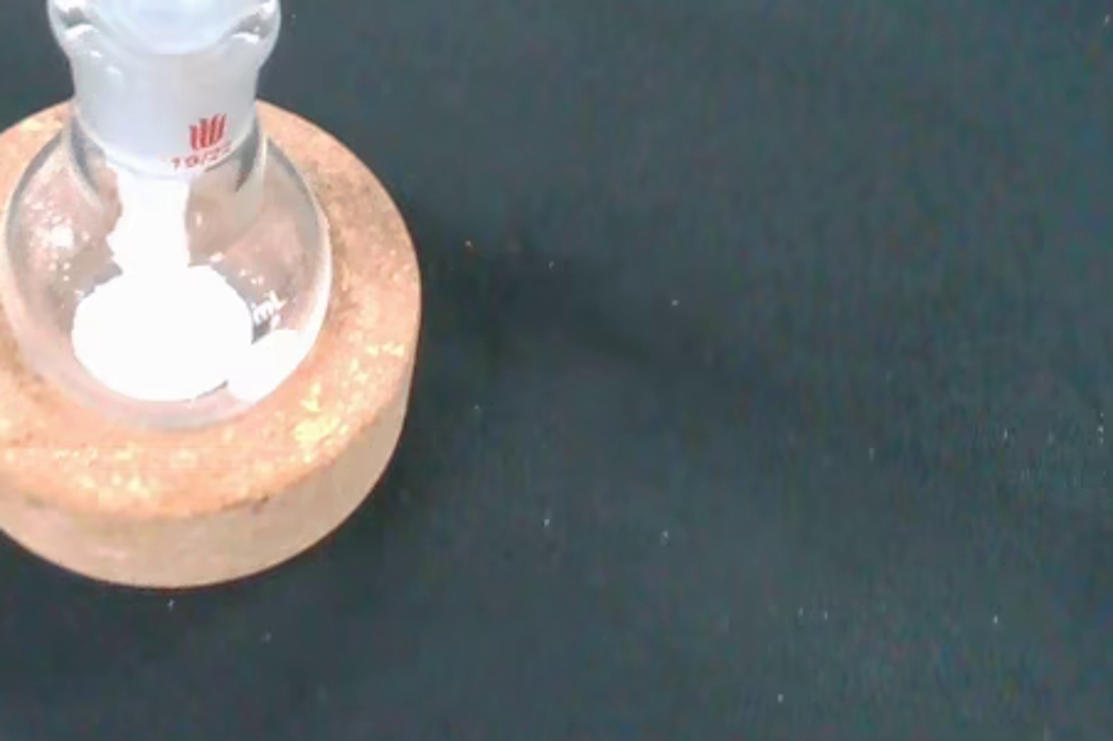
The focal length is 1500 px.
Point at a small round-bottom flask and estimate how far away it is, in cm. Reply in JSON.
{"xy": [163, 252], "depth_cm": 21.2}
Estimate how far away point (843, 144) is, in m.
0.299
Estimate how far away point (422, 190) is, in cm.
28.4
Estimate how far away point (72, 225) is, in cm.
21.2
